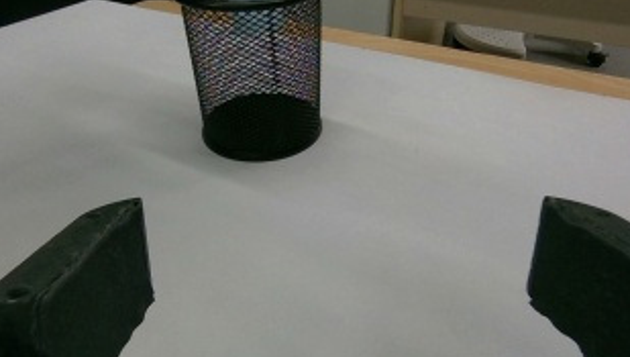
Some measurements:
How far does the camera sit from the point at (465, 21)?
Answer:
about 139.2 centimetres
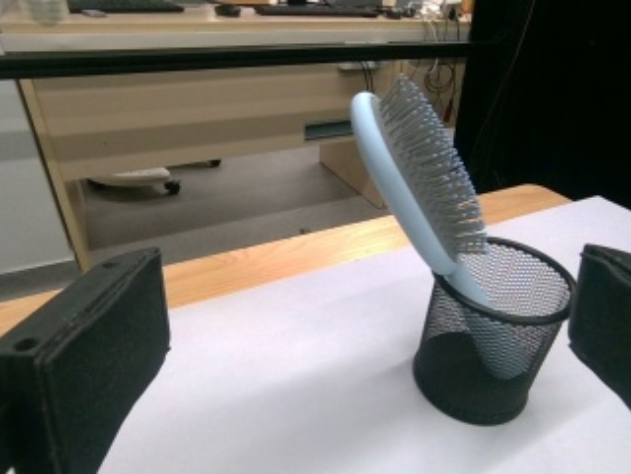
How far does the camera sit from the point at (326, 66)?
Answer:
about 141.9 centimetres
